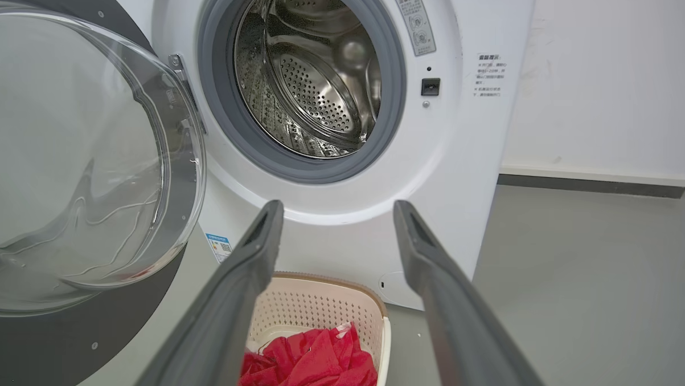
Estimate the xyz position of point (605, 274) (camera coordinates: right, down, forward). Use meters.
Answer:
(0.623, 0.193, 0.667)

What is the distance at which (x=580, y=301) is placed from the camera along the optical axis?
0.618 m

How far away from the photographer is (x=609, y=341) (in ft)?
1.774

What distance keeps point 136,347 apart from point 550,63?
1265 millimetres

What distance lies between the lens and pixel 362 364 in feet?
1.533

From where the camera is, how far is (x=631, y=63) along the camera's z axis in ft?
2.364

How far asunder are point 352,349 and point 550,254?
586 mm

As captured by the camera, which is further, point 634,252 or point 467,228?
point 634,252

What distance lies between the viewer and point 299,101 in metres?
0.841

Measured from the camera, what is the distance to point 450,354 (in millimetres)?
67

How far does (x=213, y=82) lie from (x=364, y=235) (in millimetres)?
376

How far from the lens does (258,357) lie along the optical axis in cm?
52.2

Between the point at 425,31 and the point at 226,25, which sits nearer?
the point at 425,31

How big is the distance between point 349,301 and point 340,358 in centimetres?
10.1

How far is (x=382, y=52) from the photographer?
1.187ft

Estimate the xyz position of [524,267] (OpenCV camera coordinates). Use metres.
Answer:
(0.451, 0.186, 0.711)

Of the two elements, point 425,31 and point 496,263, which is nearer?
point 425,31

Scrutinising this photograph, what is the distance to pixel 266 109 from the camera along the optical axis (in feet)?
2.536

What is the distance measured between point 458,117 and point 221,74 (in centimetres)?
39.5

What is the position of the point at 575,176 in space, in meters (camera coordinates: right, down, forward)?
(0.749, -0.053, 0.914)

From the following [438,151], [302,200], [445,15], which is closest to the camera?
[445,15]

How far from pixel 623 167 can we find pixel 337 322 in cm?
98.0

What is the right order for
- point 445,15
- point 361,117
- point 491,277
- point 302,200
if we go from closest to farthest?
point 445,15 → point 302,200 → point 491,277 → point 361,117
